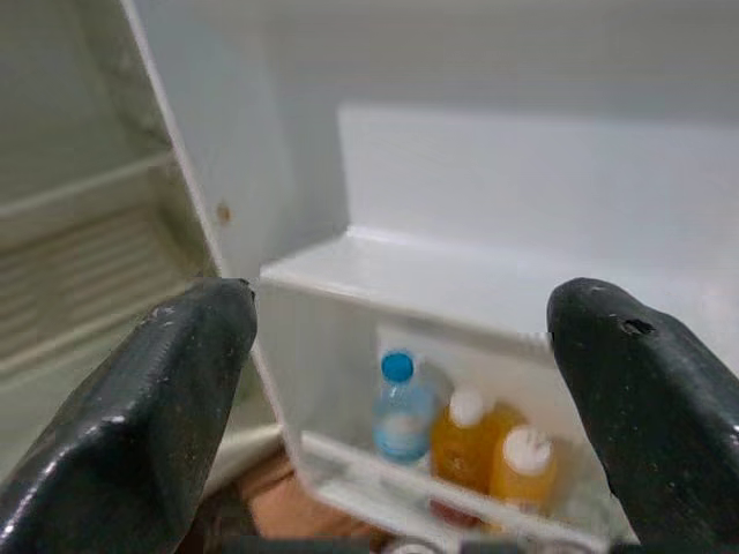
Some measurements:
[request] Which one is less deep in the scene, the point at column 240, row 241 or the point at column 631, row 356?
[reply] The point at column 631, row 356
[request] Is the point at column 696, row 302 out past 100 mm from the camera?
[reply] Yes
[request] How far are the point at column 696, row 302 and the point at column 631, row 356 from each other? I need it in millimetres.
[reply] 250 mm
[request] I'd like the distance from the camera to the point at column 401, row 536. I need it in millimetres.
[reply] 522 mm
